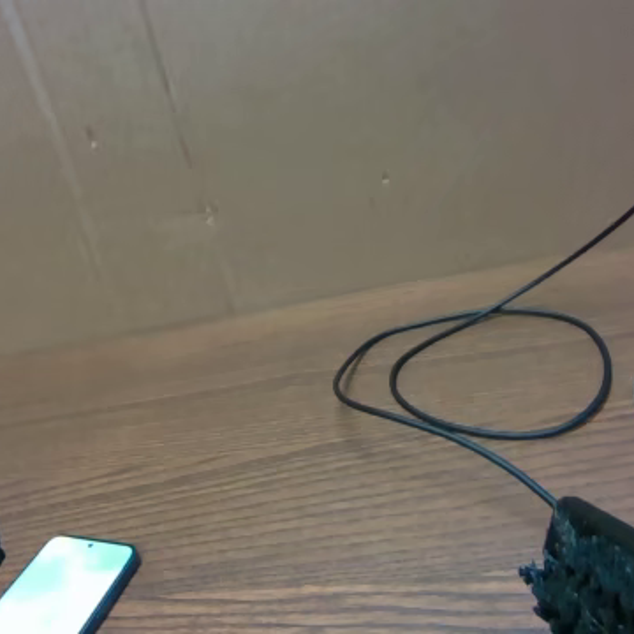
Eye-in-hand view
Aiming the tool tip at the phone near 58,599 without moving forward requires 12.7 cm left and 22.3 cm down.
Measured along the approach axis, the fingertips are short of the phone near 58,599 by 16.3 cm.
